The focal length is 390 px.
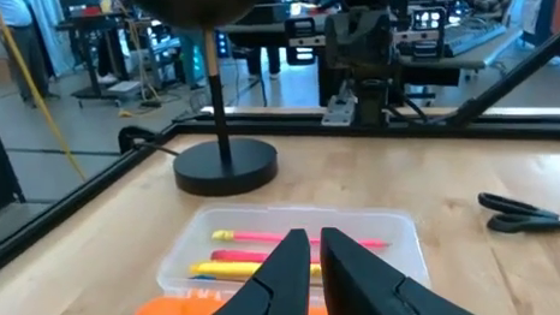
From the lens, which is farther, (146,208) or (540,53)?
(540,53)

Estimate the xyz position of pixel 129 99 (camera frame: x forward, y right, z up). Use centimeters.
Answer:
(435.0, -168.8, 65.0)

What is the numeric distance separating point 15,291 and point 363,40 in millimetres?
441

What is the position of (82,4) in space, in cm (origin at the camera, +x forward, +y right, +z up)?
(418.9, -212.6, 164.5)

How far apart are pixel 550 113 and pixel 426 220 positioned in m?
0.425

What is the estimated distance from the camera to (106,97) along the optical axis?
4.386 metres

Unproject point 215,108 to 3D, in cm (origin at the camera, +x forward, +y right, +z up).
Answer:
(55.1, -9.1, 6.8)

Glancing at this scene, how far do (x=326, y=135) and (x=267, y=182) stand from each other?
0.202 meters

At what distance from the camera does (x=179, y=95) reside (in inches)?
172.18

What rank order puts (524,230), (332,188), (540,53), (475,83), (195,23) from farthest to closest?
(475,83) > (540,53) > (332,188) > (195,23) > (524,230)

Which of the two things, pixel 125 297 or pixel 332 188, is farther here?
pixel 332 188

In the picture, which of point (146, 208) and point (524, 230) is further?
point (146, 208)

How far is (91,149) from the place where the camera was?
317.9cm

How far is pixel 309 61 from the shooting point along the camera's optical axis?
0.522m

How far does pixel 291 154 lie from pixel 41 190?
2.564 meters

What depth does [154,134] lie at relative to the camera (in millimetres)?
705

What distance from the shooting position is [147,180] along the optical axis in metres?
0.588

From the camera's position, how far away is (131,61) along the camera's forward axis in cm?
465.2

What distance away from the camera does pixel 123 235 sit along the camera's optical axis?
452 millimetres

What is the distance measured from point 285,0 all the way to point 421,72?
51.2 centimetres

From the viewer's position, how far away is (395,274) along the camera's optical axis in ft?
0.247

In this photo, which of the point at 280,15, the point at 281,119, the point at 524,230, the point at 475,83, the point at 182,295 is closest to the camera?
the point at 182,295

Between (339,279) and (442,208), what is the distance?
417mm
